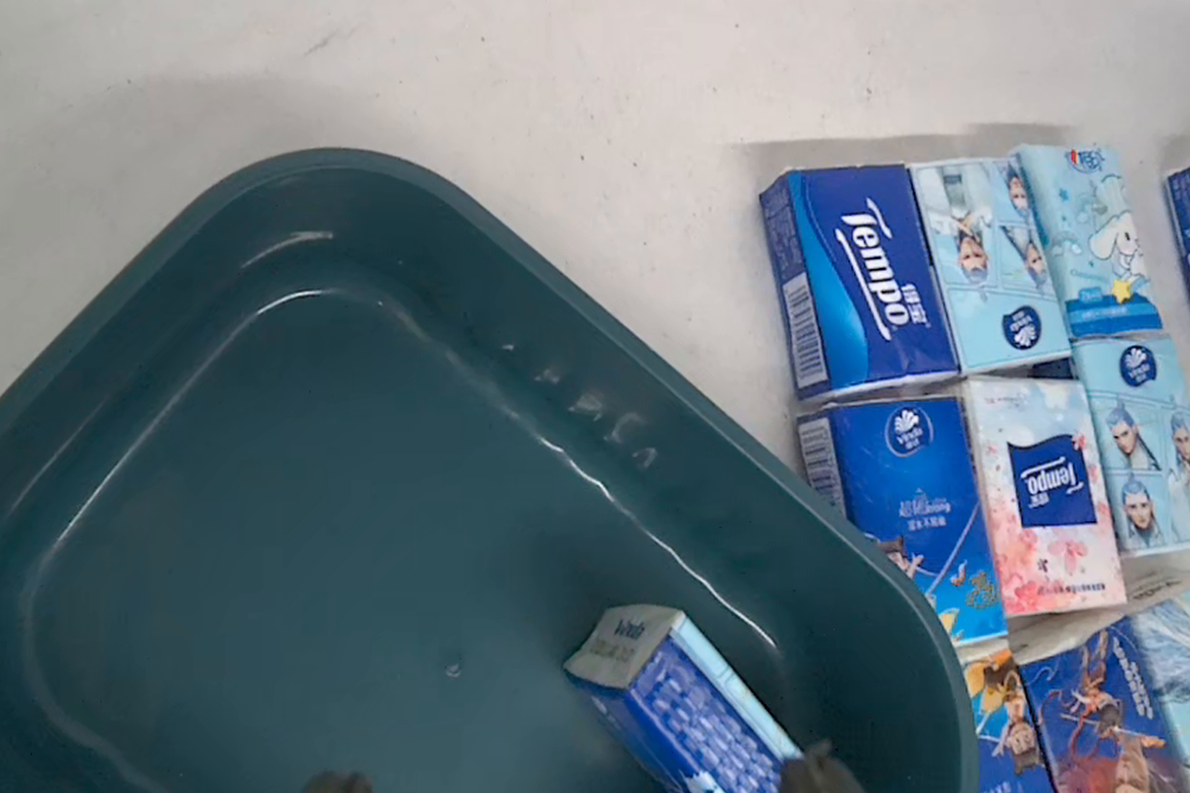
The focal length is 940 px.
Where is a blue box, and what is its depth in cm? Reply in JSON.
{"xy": [845, 229], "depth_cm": 32.0}
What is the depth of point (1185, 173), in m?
0.41
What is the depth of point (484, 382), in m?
0.29
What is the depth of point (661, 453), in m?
0.27
